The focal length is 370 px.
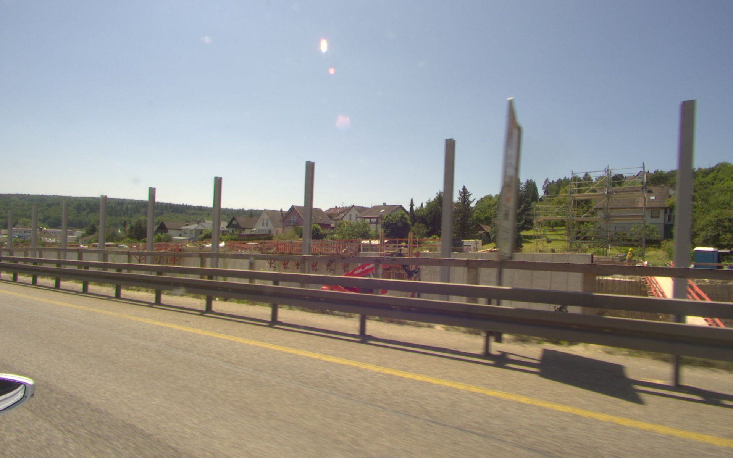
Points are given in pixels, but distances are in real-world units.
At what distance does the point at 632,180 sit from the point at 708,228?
27.9 meters

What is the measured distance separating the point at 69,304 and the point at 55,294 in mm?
2303

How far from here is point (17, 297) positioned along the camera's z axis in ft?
32.8

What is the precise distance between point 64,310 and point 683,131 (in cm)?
1348

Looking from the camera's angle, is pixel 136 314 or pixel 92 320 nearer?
pixel 92 320

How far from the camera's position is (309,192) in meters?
12.8

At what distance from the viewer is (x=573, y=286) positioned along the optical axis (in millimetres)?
26420

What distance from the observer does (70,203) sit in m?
23.6

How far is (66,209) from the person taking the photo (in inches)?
925

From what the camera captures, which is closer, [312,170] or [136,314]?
[136,314]

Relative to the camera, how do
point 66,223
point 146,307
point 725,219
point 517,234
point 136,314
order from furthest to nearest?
point 725,219
point 66,223
point 146,307
point 136,314
point 517,234

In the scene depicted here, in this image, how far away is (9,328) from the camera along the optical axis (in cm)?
639

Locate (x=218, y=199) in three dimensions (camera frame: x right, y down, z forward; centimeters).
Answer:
(-615, -146, 1550)

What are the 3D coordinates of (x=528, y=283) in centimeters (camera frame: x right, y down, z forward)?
(1207, 344, 2804)

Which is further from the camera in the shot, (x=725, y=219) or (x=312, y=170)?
(x=725, y=219)

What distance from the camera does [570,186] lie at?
3316cm

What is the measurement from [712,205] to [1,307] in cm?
7118

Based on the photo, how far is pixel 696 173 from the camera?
24.2ft

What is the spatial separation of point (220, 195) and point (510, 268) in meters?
12.7

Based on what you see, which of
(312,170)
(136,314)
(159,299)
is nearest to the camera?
(136,314)

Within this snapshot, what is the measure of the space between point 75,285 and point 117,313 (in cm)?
702

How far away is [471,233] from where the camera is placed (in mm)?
57207

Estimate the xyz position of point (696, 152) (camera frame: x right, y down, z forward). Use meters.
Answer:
(6.52, -1.59, 7.43)
